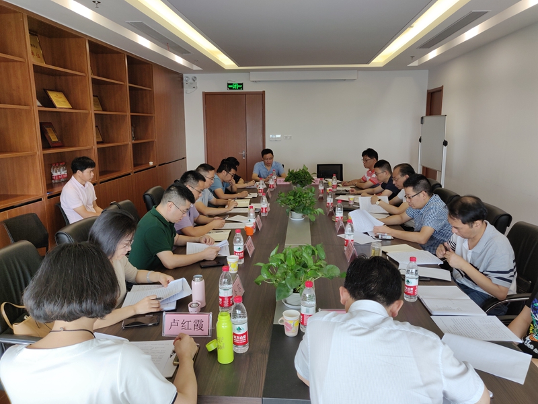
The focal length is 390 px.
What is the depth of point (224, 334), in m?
1.421
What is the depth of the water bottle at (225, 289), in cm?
184.3
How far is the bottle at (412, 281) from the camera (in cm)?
205.6
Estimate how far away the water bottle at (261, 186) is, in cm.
509.0
